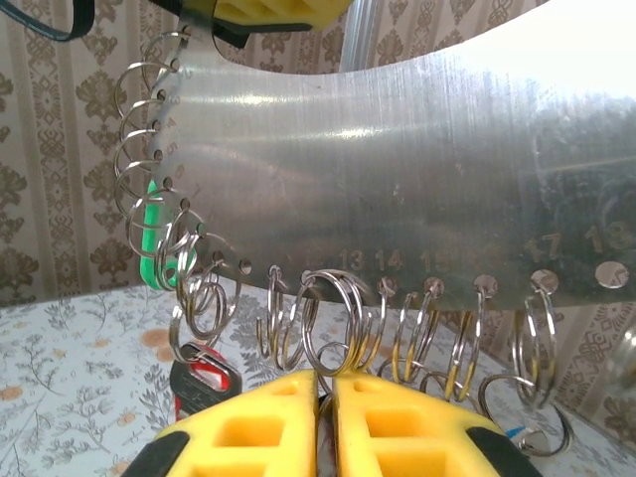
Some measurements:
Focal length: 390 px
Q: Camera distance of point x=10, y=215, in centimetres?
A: Around 57.2 cm.
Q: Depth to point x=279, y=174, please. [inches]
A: It's about 3.6 in away.
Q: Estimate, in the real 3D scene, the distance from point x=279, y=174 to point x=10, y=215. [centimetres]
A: approx 66.0 cm
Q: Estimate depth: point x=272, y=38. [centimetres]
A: Somewhere near 69.8 cm.
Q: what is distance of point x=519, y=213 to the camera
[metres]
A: Somewhere near 0.067 m.
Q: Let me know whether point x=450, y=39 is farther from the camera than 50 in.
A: no
